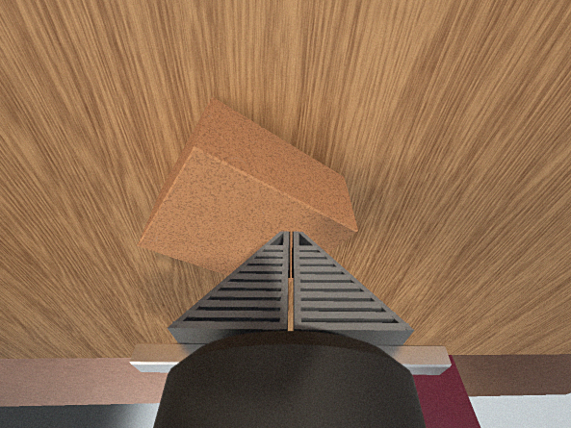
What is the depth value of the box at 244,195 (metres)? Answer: It's roughly 0.127 metres from the lens.
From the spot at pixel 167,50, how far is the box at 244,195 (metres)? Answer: My estimate is 0.071 metres.
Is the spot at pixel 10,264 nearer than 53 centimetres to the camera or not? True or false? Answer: true
